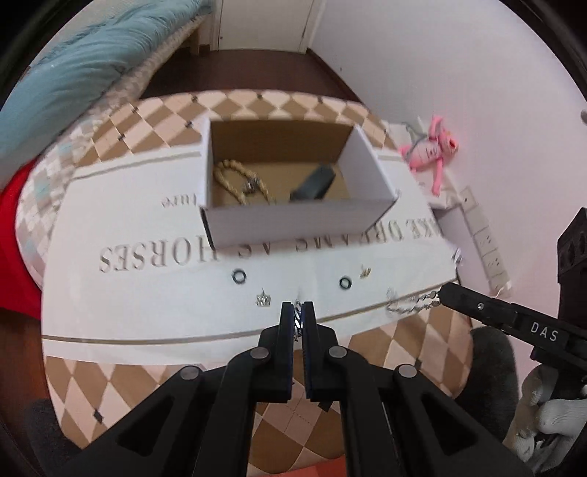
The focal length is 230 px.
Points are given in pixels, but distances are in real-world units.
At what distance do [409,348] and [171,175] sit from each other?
0.35 metres

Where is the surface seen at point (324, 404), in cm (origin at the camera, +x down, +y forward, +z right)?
(14.5, 17.4, 2.8)

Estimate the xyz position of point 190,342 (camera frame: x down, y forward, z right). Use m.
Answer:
(0.083, 0.173, -0.093)

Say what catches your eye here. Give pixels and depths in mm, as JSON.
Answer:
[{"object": "open cardboard box", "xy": [294, 220], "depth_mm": 198}]

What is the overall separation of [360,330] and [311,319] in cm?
13.3

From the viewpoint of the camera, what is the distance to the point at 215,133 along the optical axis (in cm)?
21.1

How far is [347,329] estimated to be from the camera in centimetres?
20.9

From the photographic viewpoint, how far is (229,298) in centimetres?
19.8

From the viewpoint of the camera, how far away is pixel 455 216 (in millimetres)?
728

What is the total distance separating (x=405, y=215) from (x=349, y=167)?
107 mm

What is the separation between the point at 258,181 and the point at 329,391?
0.744 feet

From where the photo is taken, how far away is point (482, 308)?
11.5 cm

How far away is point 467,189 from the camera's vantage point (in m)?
0.64

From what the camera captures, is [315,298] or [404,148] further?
[404,148]

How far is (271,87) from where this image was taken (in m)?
1.15

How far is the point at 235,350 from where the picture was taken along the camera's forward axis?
7.08 inches

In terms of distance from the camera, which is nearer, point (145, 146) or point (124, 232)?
point (124, 232)

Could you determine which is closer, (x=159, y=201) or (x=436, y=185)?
(x=159, y=201)
